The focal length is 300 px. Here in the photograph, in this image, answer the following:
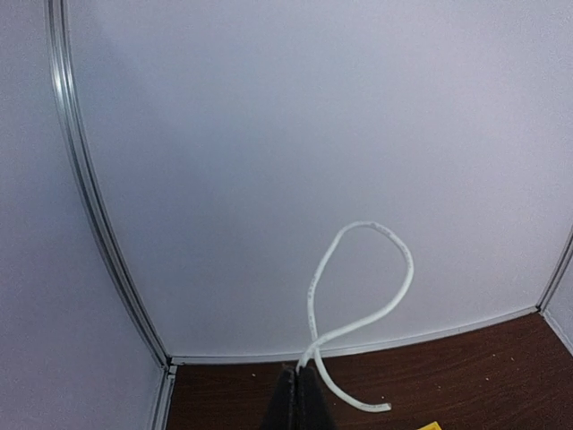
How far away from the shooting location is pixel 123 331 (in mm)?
552

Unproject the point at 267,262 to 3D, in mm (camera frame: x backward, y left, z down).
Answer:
(-586, 52, 75)

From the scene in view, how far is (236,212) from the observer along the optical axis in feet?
1.743

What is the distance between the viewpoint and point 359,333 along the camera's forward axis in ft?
2.333

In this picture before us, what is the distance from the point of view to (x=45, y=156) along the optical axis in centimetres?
34.7

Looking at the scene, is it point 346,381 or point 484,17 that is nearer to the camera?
point 484,17

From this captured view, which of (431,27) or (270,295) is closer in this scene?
(431,27)

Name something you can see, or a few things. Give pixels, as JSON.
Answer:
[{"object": "white cable", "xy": [362, 269]}]

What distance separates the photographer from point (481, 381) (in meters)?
0.577

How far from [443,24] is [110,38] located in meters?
0.545

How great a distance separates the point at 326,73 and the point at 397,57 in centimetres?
12.3

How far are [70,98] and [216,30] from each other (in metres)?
0.270

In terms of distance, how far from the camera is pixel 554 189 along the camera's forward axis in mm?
558

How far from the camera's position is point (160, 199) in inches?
19.90

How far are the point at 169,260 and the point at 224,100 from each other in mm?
329

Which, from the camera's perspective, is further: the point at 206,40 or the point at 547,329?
the point at 547,329

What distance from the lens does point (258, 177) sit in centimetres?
50.2

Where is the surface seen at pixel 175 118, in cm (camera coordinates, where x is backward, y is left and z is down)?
(-44.0, 19.0, -16.9)
